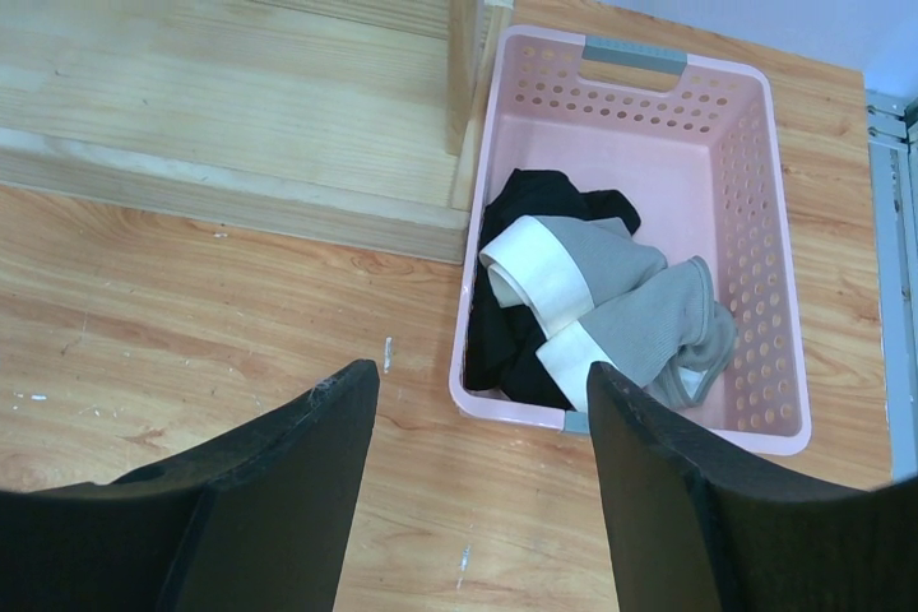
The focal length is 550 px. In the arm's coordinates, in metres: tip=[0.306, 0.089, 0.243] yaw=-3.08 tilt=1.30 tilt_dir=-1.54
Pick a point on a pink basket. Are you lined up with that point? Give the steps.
Pink basket: at (678, 145)
Spot straight below the gripper: (453, 481)
Error right in the picture ≈ 0.189 m
Error up in the picture ≈ 0.287 m
Picture right, in the arm's axes = (cos(yaw), sin(yaw)) = (cos(-3.08), sin(-3.08)) = (-0.998, -0.062)
Picture up, in the arm's axes = (-sin(yaw), cos(yaw)) = (0.062, -0.998)
Move = error right × picture right + error up × picture up = 0.189 × (-0.998, -0.062) + 0.287 × (0.062, -0.998) = (-0.171, -0.298) m
Goal = tip + move = (0.306, 0.089) + (-0.171, -0.298) = (0.135, -0.209) m
Distance to move = √((-0.171)² + (-0.298)²) = 0.344 m
Lined up (within 0.02 m)? 0.344 ≥ 0.02, so no
